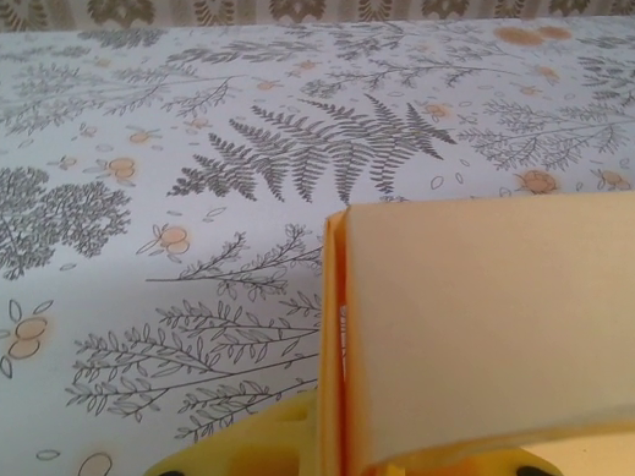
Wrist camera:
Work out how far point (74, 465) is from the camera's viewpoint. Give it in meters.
~0.136 m
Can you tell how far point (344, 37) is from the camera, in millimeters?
~368 mm
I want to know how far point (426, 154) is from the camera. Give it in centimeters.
~25.7 cm
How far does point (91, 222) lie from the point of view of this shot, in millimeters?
~207 mm
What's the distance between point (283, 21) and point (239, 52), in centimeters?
~10.0 cm
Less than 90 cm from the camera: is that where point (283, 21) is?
yes
